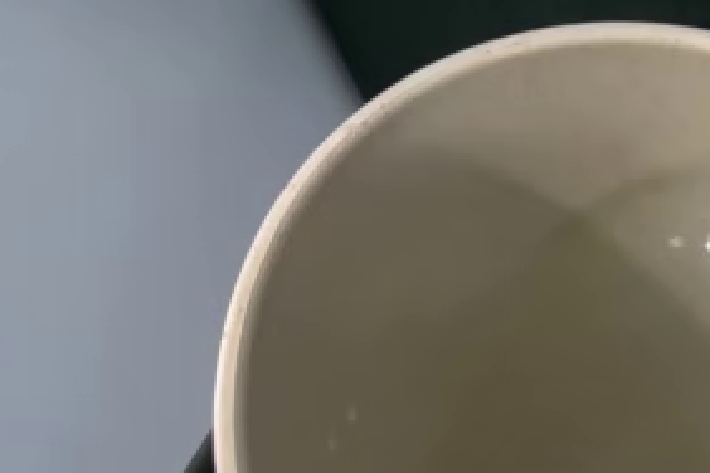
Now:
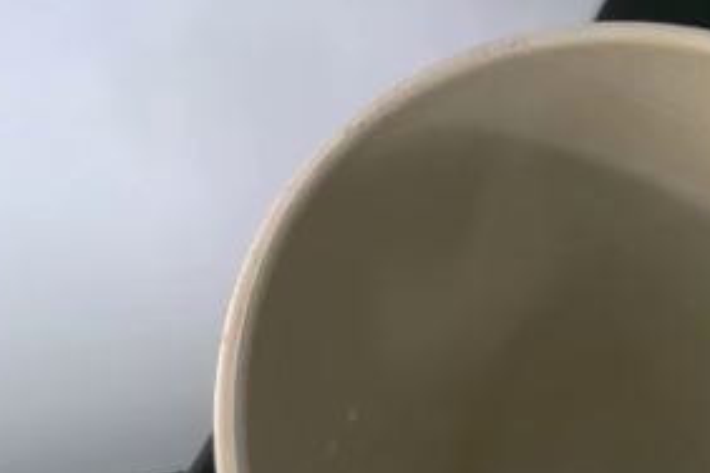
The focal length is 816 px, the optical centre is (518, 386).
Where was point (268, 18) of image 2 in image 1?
out of view
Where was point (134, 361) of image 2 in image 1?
out of view
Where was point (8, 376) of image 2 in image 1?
out of view
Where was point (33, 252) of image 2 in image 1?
out of view
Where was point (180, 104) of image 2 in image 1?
out of view
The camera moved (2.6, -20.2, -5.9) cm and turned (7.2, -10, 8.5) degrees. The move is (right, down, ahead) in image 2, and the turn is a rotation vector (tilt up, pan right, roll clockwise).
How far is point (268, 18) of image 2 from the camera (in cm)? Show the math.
In image 1: out of view, so can't triangulate
Depth by eye ≈ 27.0 cm
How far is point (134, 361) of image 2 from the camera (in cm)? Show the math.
In image 1: out of view, so can't triangulate
Depth by eye ≈ 38.1 cm
